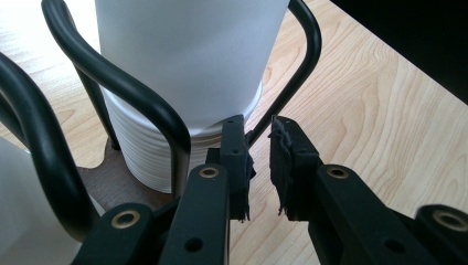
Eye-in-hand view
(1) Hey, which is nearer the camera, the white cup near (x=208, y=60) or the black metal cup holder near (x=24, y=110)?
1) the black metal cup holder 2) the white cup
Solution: 1)
